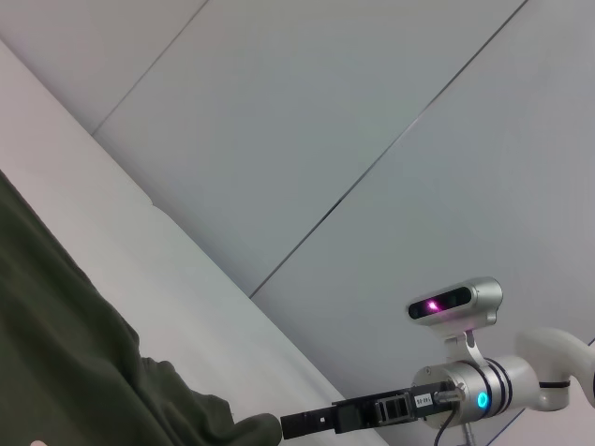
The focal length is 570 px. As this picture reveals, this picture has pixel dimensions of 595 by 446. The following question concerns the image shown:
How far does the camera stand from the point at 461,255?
0.842 meters

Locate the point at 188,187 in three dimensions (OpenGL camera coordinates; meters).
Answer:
(-0.178, 0.058, -0.934)

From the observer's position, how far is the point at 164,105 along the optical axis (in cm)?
95.4

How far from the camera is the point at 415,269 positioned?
33.58 inches

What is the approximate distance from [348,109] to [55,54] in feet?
1.718

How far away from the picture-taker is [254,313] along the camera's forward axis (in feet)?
2.637

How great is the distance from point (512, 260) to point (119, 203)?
552 millimetres

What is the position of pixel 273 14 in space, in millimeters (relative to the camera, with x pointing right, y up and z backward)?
(-39, 336, -925)

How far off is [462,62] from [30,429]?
0.769 metres

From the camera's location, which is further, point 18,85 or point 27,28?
point 27,28

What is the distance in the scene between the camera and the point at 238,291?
833 mm

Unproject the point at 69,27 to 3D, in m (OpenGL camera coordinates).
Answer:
(-0.395, 0.339, -0.998)

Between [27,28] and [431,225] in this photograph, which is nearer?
[431,225]

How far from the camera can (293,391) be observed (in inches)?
26.14

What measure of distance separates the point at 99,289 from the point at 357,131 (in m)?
0.513

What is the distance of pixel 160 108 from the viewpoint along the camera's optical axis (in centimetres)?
95.5

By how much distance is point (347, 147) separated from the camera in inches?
34.93

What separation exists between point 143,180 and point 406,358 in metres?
0.507

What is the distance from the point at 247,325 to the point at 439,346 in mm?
291

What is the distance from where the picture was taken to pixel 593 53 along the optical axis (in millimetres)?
827
